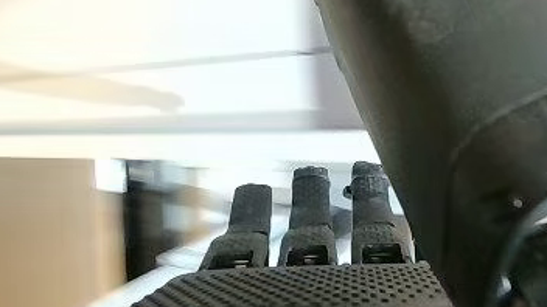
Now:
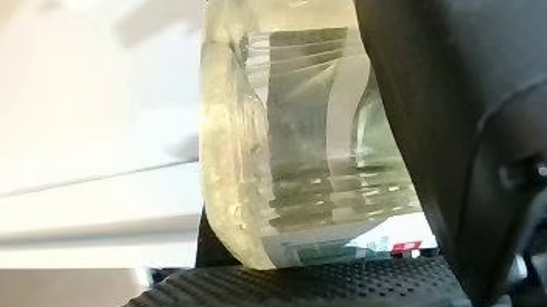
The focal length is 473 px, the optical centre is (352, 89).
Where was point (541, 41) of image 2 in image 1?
moved
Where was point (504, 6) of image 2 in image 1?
moved
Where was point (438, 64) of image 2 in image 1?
on the gripper
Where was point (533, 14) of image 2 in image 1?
moved
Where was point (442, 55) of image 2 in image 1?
on the gripper
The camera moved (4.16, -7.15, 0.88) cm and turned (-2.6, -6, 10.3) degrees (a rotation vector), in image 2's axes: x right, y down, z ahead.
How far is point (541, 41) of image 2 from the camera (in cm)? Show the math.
Same point in image 1: it moved, so can't triangulate
Depth ~ 5.4 cm
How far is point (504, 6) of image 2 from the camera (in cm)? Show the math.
Same point in image 1: it moved, so can't triangulate
Depth ~ 5.7 cm
